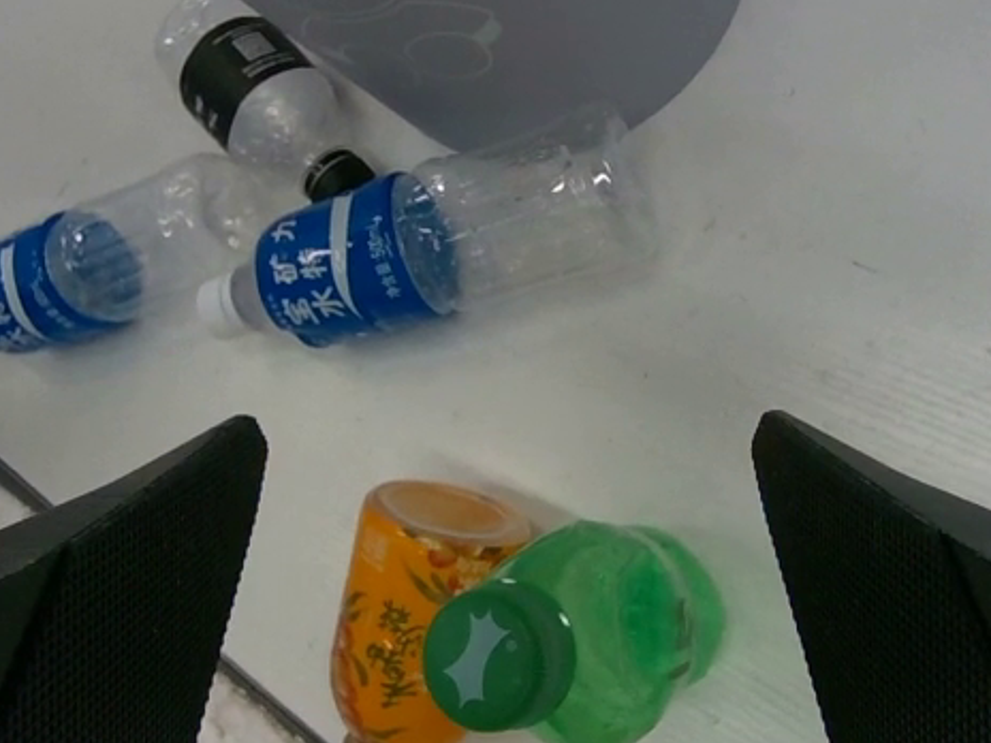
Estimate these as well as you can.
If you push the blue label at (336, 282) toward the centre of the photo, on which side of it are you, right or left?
left

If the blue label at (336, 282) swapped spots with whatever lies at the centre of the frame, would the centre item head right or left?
left

